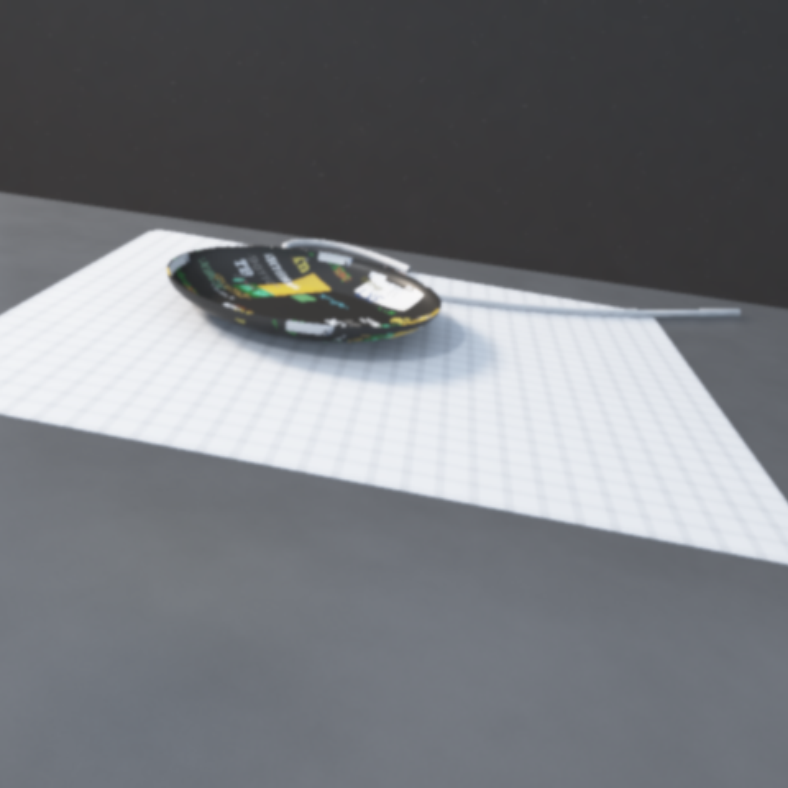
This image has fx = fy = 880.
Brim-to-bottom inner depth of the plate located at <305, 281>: 1.7 cm
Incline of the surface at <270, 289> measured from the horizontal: 1°
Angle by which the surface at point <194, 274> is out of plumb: 59°
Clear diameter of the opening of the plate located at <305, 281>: 15.5 cm
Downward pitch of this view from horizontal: 21°
